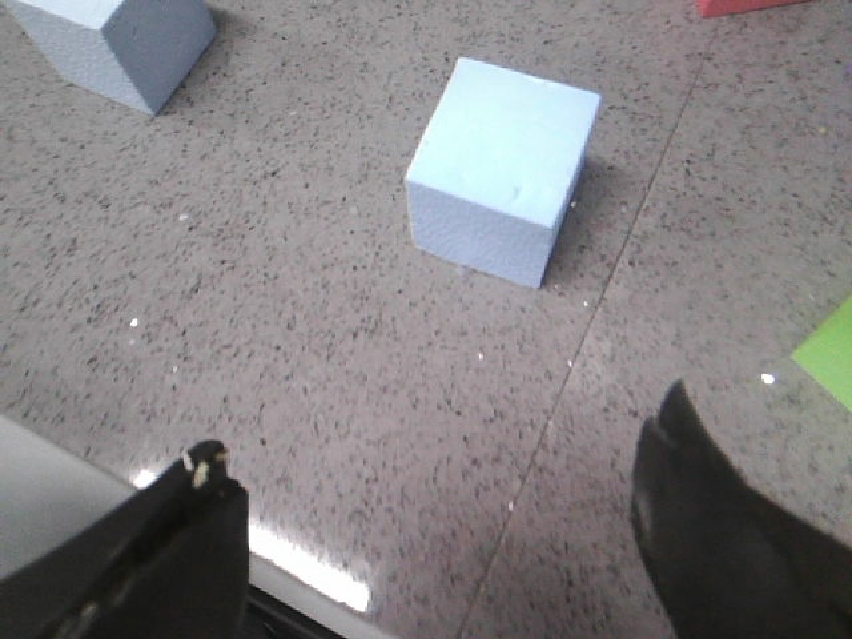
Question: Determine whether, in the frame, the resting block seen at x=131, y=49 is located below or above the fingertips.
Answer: Above

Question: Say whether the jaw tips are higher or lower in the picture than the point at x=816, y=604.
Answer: Higher

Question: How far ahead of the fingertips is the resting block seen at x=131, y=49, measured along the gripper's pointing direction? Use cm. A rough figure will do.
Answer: 23 cm

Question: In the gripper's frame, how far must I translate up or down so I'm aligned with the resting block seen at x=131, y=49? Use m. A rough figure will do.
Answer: Up by 0.07 m

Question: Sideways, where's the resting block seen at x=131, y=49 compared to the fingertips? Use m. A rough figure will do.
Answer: Left by 0.14 m

